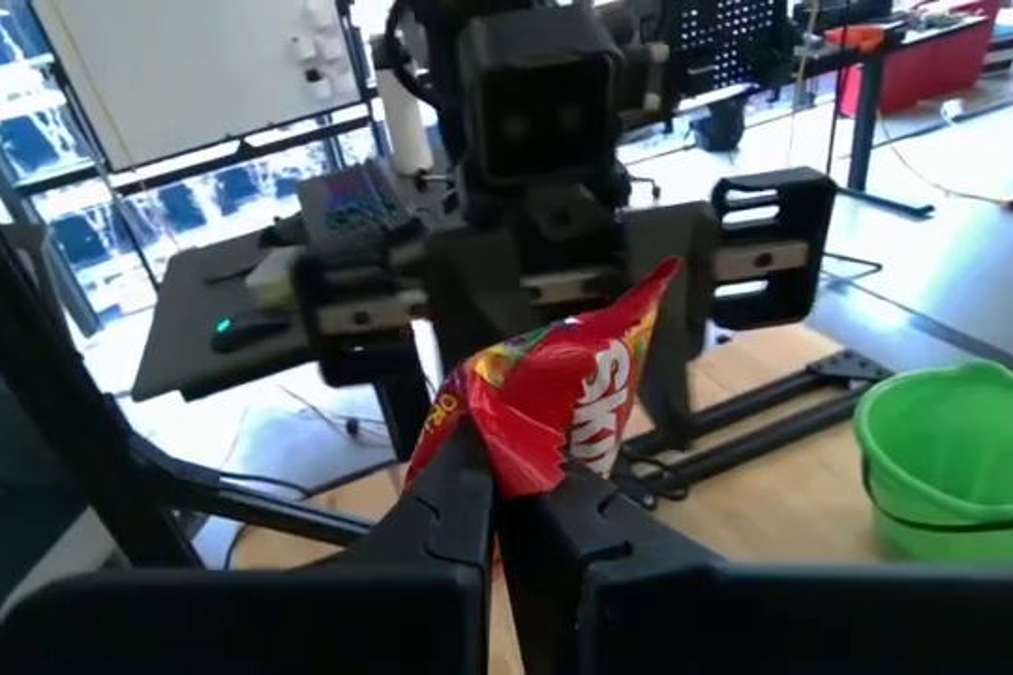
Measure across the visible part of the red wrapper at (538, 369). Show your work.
Real size ≈ 2.7 cm
Edges: (483, 351), (632, 401)
Size in the image = √((632 - 483)² + (401 - 351)²) = 157 px
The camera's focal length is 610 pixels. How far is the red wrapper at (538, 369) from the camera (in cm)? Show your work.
Depth = focal length × real size / size in the image = 610 × 2.7 / 157 = 10.5 cm
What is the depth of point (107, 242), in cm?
334.5
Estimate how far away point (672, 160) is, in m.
3.562
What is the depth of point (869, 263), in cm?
245.2
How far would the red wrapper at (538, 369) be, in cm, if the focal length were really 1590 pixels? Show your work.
Depth = focal length × real size / size in the image = 1590 × 2.7 / 157 = 27.3 cm
